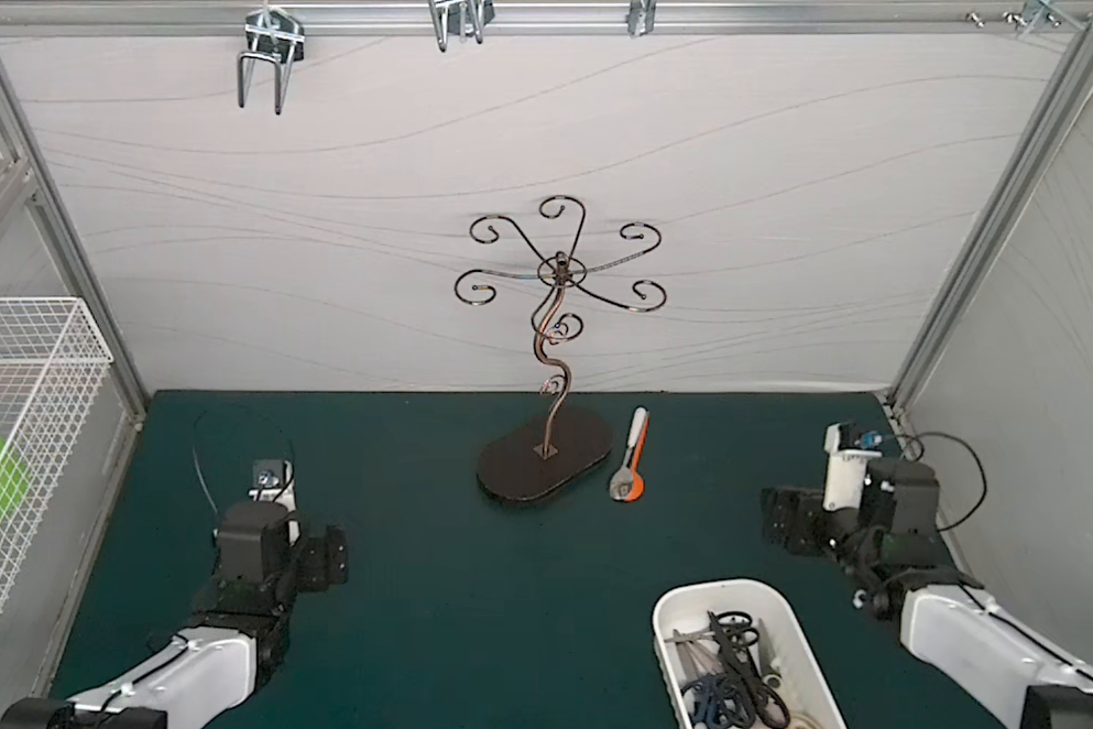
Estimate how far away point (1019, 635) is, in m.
0.567
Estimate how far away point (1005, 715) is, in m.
0.538
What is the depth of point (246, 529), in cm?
70.6
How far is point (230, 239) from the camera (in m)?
1.042
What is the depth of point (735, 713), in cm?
88.4
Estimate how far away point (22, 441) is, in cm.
66.8
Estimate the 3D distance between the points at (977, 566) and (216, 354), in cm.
112.8
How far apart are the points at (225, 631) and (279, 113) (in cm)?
48.0
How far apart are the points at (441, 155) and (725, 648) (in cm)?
67.7
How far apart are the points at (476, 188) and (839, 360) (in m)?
0.616
